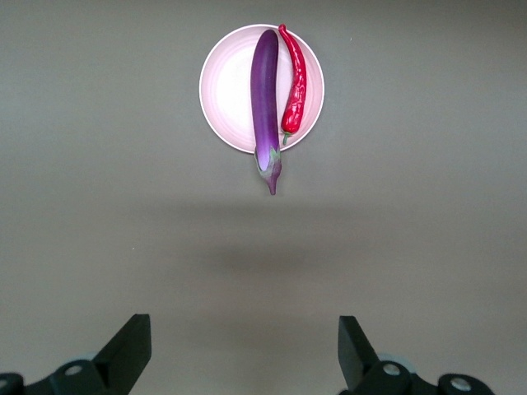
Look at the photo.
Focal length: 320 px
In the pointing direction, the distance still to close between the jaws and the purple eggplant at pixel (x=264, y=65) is 13.2 inches.
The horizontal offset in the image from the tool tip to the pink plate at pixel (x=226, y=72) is 2.2 inches to the left.
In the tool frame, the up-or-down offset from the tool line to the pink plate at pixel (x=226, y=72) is 9.4 inches up.
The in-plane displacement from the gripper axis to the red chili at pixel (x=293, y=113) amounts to 2.1 inches to the right and 6.7 inches up.
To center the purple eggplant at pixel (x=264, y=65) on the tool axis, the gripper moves 0.3 inches to the right and 9.3 inches up.
